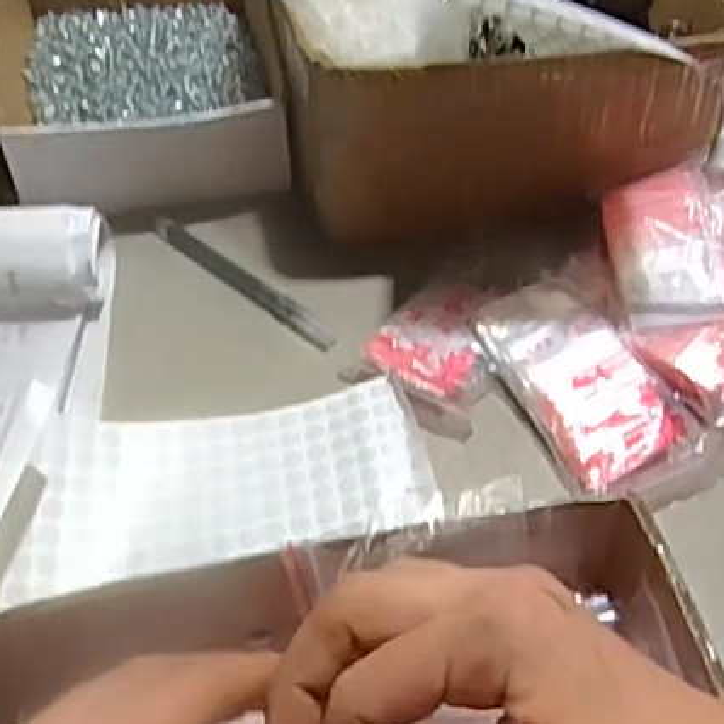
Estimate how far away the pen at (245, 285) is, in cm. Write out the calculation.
Opposite edges: (157, 220), (333, 344)
Actual size across the view ≈ 11.9 cm
Size in pixels = √((333 - 157)² + (344 - 220)²) = 215 px
Focal length ≈ 970 px
Distance = focal length × actual size / size in pixels = 970 × 11.9 / 215 = 53.7 cm
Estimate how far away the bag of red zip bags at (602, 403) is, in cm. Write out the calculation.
Opposite edges: (500, 297), (654, 477)
Actual size across the view ≈ 11.9 cm
Size in pixels = √((654 - 500)² + (477 - 297)²) = 237 px
Distance = focal length × actual size / size in pixels = 970 × 11.9 / 237 = 48.7 cm
